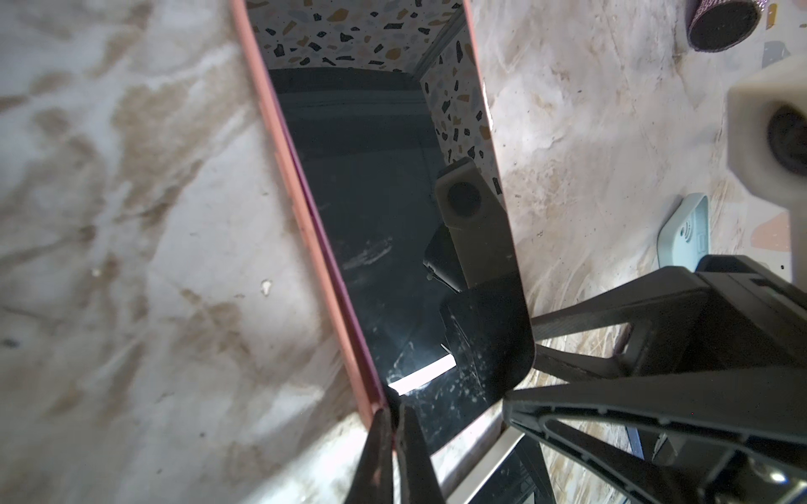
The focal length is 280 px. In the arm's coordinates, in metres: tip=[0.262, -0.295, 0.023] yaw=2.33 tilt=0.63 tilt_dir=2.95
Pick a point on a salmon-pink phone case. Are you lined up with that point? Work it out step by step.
Salmon-pink phone case: pixel (368, 391)
Where the gripper would land if lowered vertically: (371, 402)
Gap right in the picture ≈ -0.005 m
Gap up in the picture ≈ 0.010 m
Picture right, in the arm's axes = (cos(yaw), sin(yaw)) = (cos(2.33), sin(2.33)) = (-0.688, 0.725)
Picture up, in the arm's axes = (-sin(yaw), cos(yaw)) = (-0.725, -0.688)
Move = gap right × picture right + gap up × picture up = -0.005 × (-0.688, 0.725) + 0.010 × (-0.725, -0.688) = (-0.004, -0.011) m
Target = tip + move = (0.262, -0.295) + (-0.004, -0.011) = (0.258, -0.306) m
Length of the move = √((-0.004)² + (-0.011)²) = 0.012 m
Lined up (within 0.02 m)? 0.012 < 0.02, so yes
